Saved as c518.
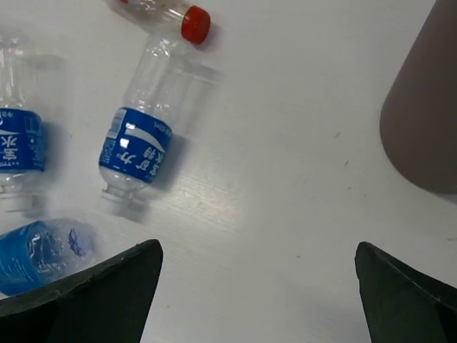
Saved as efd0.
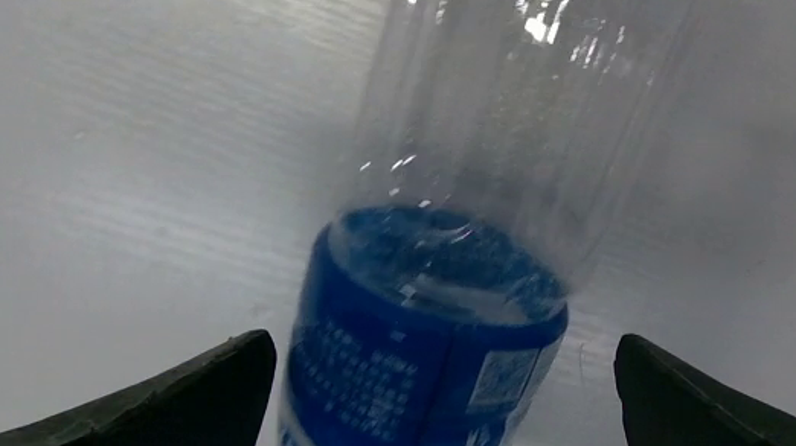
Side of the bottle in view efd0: right.
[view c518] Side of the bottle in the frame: left.
